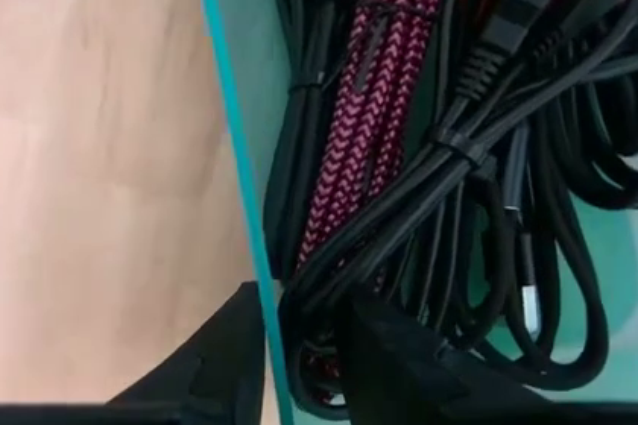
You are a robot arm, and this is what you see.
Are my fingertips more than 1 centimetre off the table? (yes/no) yes
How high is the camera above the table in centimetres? 13.8 centimetres
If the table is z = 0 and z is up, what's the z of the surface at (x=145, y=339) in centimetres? 0.0 centimetres
